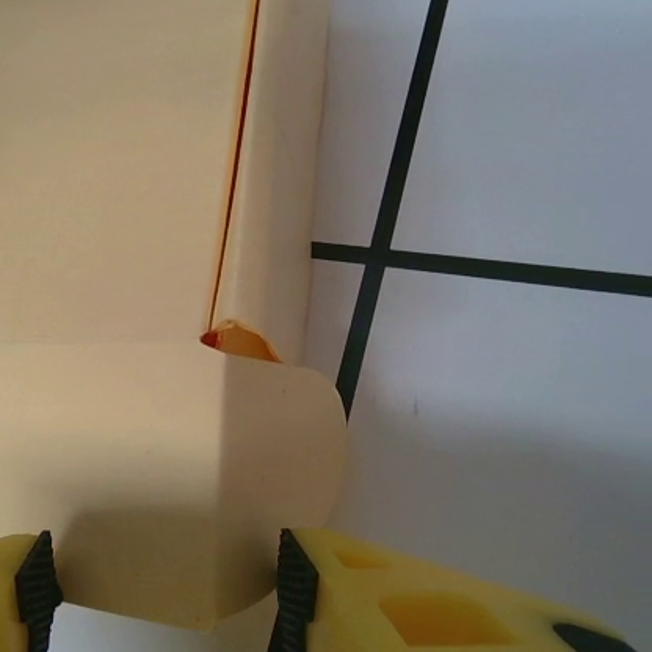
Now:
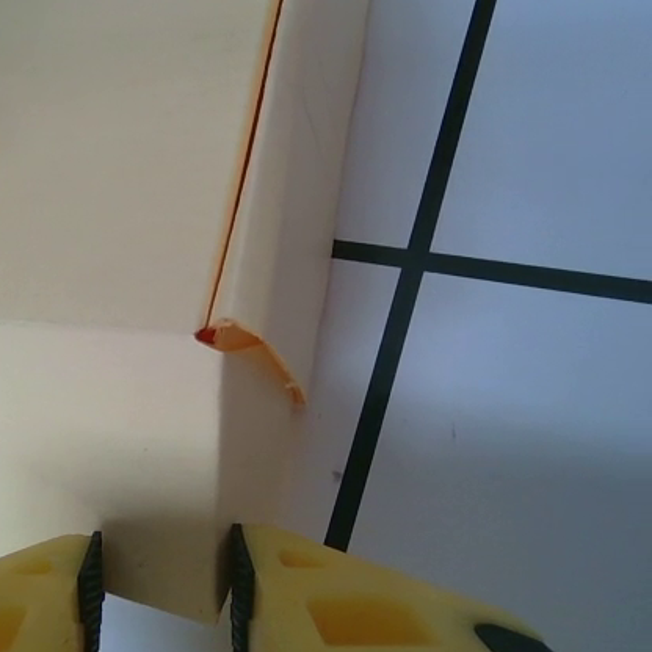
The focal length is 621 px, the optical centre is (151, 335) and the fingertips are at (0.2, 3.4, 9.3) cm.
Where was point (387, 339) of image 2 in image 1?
[356, 329]
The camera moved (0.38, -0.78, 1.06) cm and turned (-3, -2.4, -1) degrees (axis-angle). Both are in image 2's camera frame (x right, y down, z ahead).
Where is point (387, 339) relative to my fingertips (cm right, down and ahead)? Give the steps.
Match in image 1: (356, 329)
Lens distortion: small
Without the rotation = (356, 329) rotated by (3, 2.4, 1) degrees = (386, 300)
Parallax in y = 300 − 339 = -39 px
Pixels from centre = 300 − 335 = -35 px
Depth = (focal length × move down − pixels from centre × move ahead) / parallax = (621 × (-0.78) − (-35) × 1.06) / (-39) = (-484.38 − (-37.1)) / (-39) = -447.28 / (-39) = 11.5 cm
Right of the camera = (x − centre x) × depth / focal length = (387 − 151) × 11.5 / 621 = 4.4 cm
Down from the camera = (y − centre y) × depth / focal length = (339 − 335) × 11.5 / 621 = 0.1 cm
From the fingertips = (right, down, depth) − fingertips = (4.4, 0.1, 11.5) − (0.2, 3.4, 9.3) = (4.2, -3.3, 2.2) cm
If I closed now, would that point be between the fingertips? no
